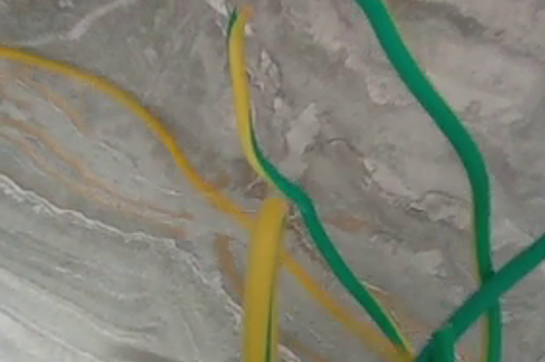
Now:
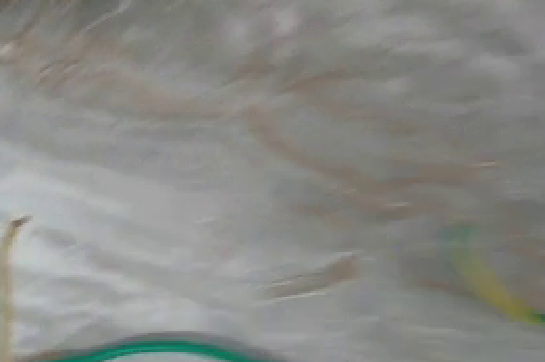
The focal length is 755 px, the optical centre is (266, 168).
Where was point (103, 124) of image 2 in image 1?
[9, 198]
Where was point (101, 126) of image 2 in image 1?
[6, 200]
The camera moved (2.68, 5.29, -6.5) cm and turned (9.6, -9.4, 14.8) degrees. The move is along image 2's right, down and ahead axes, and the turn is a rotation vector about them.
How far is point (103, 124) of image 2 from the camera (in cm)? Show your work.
In image 1: (9, 198)
Lens distortion: small
Without the rotation = (9, 198) rotated by (-9.6, 9.4, -14.8) degrees = (167, 371)
Shift in y = 371 - 124 = 247 px
Pixels from centre = 371 - 168 = 203 px
Depth = (focal length * move down - pixels from centre * move ahead) / shift = (755 * 5.29 - 203 * (-6.5)) / 247 = (3993.95 - (-1319.5)) / 247 = 5313.45 / 247 = 21.5 cm
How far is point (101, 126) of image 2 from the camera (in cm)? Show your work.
In image 1: (6, 200)
Lens distortion: small
Without the rotation = (6, 200) rotated by (-9.6, 9.4, -14.8) degrees = (165, 373)
Shift in y = 373 - 126 = 247 px
Pixels from centre = 373 - 168 = 205 px
Depth = (focal length * move down - pixels from centre * move ahead) / shift = (755 * 5.29 - 205 * (-6.5)) / 247 = (3993.95 - (-1332.5)) / 247 = 5326.45 / 247 = 21.6 cm
